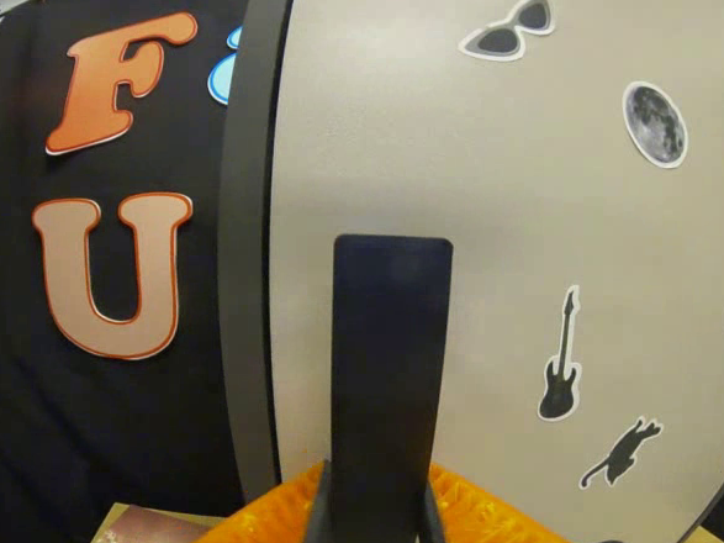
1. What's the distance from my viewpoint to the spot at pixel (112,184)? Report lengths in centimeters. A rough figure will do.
It's roughly 57cm from the lens.
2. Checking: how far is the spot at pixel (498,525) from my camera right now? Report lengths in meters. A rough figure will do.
Depth: 0.08m.
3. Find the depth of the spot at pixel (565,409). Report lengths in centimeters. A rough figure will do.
About 15cm from the camera.
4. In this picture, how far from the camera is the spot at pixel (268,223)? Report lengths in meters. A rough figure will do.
I'd estimate 0.13m.
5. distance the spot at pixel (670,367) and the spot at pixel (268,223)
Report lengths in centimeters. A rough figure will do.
Looks like 20cm.
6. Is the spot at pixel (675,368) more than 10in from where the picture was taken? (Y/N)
N
